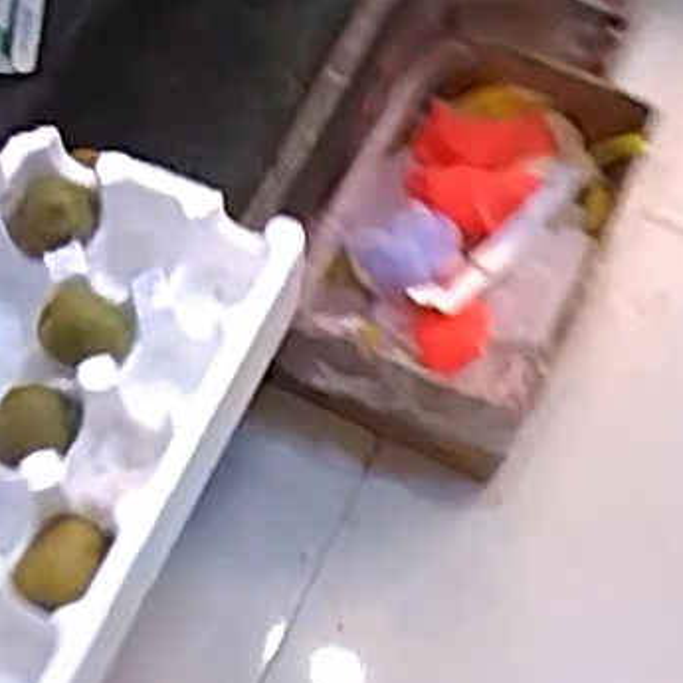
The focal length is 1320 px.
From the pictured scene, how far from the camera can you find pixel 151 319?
737 millimetres

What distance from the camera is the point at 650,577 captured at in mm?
1611

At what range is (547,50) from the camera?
6.356ft

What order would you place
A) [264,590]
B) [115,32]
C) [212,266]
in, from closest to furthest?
1. [212,266]
2. [115,32]
3. [264,590]

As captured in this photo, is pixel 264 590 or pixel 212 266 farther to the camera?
pixel 264 590

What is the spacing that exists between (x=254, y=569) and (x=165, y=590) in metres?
0.11

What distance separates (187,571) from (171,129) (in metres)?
0.89

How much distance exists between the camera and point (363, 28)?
92.5cm

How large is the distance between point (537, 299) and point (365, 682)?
1.721 ft

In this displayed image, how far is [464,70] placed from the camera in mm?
1835

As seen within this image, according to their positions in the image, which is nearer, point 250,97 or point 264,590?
point 250,97

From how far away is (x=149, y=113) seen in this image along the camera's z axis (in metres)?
0.86

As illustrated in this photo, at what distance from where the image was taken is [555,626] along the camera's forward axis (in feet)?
5.25

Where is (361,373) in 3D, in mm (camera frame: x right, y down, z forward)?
(22, 37, 1599)

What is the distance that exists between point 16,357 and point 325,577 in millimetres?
940

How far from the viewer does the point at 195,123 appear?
875mm

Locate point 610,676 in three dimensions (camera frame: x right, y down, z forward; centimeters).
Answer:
(30.1, 37.8, 157.0)

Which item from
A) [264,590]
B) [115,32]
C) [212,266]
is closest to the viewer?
[212,266]

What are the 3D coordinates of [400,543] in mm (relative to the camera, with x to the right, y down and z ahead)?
(70, 248, 1661)

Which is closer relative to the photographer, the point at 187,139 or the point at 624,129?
the point at 187,139

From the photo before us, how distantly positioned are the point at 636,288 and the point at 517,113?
30.5 centimetres

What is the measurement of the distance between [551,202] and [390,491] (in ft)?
1.38

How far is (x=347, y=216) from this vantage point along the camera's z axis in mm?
1603
